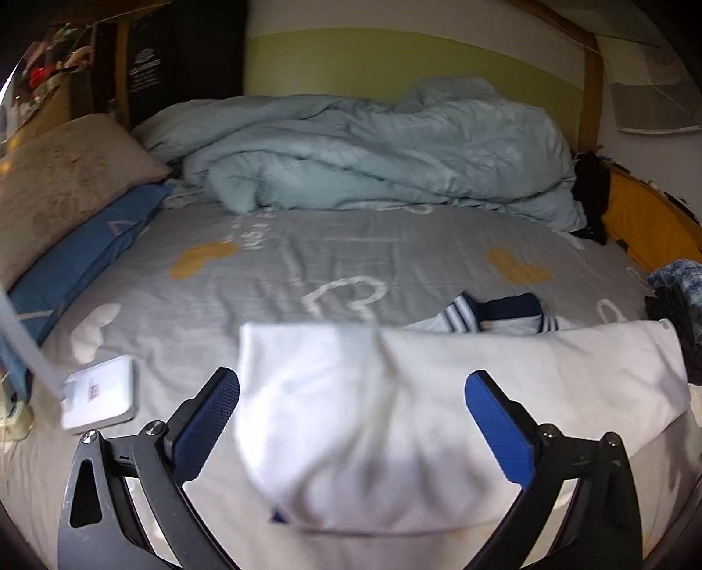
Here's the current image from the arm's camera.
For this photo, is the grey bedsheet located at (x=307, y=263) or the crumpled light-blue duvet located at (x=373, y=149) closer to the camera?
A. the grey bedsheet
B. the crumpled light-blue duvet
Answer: A. the grey bedsheet
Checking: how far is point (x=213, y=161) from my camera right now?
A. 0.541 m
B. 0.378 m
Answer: A. 0.541 m
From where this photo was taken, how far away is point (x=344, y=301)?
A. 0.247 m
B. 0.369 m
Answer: B. 0.369 m
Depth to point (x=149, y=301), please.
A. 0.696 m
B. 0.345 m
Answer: B. 0.345 m
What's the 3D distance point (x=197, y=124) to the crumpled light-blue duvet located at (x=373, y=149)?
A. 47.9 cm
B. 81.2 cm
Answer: A. 47.9 cm
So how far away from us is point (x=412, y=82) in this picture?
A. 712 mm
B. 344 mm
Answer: A. 712 mm
